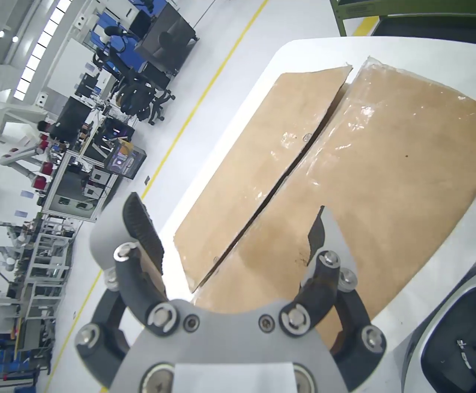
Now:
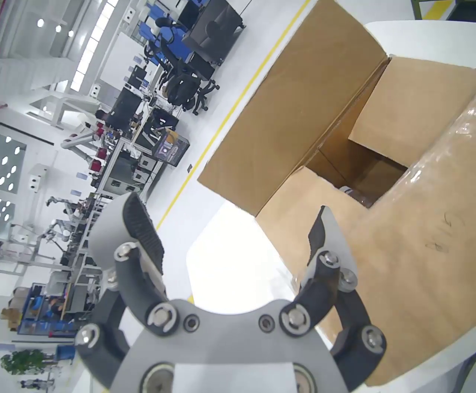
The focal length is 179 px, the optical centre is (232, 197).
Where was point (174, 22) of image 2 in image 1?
[124, 31]
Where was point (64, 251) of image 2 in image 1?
[10, 282]
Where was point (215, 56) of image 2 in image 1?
[170, 66]
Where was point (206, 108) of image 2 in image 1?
[162, 118]
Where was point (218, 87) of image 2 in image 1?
[173, 97]
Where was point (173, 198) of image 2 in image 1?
hidden
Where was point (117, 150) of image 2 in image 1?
[63, 164]
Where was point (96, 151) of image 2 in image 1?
[41, 166]
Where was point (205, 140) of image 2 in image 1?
[162, 150]
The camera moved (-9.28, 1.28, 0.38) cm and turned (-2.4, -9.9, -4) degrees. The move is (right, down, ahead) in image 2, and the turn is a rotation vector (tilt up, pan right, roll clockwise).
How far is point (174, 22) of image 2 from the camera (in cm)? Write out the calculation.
Match in image 1: (124, 31)
Lens distortion: too large to triangulate
Depth by eye ≈ 248.3 cm
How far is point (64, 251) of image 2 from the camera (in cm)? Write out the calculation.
Match in image 1: (10, 282)
Lens distortion: too large to triangulate
Depth by eye ≈ 418.6 cm
